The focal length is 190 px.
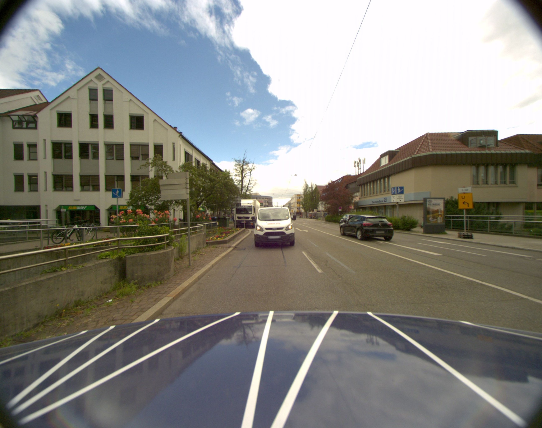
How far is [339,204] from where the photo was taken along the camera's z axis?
1259 inches

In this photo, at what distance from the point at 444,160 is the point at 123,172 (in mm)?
34561

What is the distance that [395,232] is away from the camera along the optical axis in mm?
8915

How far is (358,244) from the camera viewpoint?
9.67 m

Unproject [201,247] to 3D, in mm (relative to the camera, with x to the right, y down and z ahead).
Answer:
(-3102, 1369, 8400)

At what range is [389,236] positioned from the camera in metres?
8.77

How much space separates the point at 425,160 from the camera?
69.0 feet

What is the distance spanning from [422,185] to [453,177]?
306cm

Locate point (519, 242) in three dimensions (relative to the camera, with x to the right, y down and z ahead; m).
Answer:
(13.21, 1.42, 10.14)

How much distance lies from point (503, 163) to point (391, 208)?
11.5 metres

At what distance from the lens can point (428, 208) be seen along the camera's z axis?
13.4 meters

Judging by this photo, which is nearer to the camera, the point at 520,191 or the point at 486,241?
the point at 486,241

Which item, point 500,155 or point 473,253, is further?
point 500,155

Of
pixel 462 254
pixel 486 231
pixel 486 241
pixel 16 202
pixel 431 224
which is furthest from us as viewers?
pixel 16 202

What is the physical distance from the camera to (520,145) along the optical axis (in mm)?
24014

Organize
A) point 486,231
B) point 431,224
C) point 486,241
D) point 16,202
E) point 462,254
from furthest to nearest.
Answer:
point 16,202 > point 486,231 > point 431,224 > point 486,241 > point 462,254

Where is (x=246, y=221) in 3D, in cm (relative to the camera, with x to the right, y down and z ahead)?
(-279, 62, 2046)

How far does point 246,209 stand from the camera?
23487mm

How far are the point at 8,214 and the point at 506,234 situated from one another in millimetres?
48519

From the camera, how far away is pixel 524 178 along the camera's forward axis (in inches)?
823

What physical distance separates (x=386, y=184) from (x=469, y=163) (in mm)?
8903

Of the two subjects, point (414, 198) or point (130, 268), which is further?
point (414, 198)

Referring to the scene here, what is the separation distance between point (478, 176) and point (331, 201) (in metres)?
18.1
